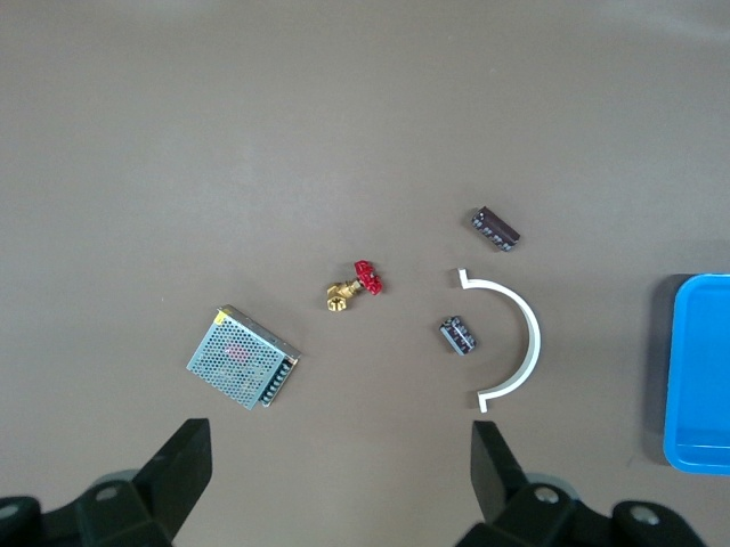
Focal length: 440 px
Input: How far into the scene is the power supply @ 243,356, counting from the camera?
Output: 61.6 cm
Input: How far into the scene is the valve @ 356,285, counting from the camera?
Output: 59.3 cm
Input: How far into the scene is the capacitors @ 459,335, counting from the camera?
Output: 59.1 cm
Input: How far into the scene is the point at 422,114, counting from the camera?
Output: 59.1 cm
Input: How far into the scene is the point at 697,245, counting from the camera?
Output: 57.6 cm
Input: How far into the scene is the point at 429,52, counting from the camera?
Output: 58.3 cm
Input: What is the distance between the camera and the point at 192,504?
Output: 13.4 cm
Input: From where this photo was taken, how far away is the point at 35,426?
Output: 68.8 cm
